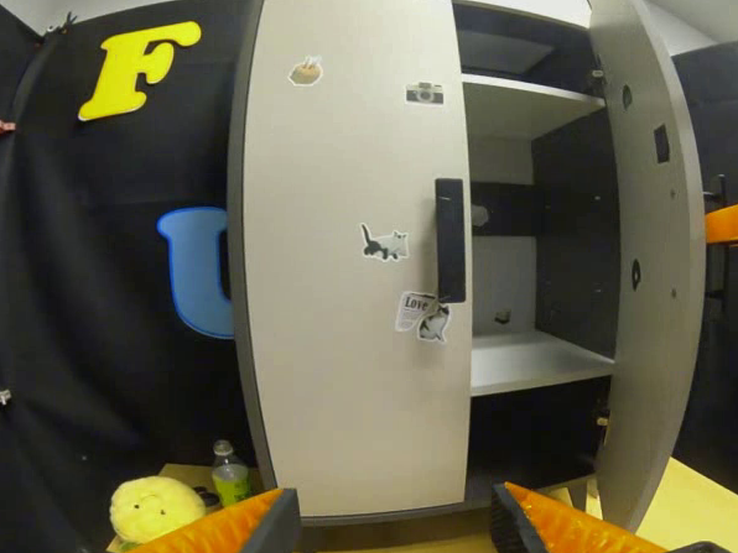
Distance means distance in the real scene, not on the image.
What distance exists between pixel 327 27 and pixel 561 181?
0.478m

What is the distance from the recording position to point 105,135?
0.713m

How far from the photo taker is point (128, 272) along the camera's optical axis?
2.450 feet

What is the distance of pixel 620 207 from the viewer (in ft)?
1.506

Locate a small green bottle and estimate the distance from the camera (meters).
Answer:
(229, 473), 0.539 meters

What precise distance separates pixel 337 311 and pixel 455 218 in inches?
6.63

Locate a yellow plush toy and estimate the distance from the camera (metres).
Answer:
[155, 506], 0.474 metres

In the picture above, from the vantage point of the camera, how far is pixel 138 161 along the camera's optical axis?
0.731 meters

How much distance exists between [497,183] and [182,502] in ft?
2.911

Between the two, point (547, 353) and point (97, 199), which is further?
point (97, 199)

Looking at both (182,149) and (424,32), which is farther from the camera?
(182,149)

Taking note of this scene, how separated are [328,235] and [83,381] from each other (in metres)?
0.795

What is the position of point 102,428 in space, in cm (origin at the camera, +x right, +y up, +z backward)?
(-68.1, -41.2, -76.1)

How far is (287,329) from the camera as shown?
0.425 m

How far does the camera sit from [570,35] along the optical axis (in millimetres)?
470

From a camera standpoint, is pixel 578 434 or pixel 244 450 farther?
pixel 244 450

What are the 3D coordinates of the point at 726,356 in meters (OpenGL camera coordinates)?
(0.930, -0.213, -0.699)

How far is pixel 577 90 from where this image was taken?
51.6cm

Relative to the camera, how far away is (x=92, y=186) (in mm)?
717
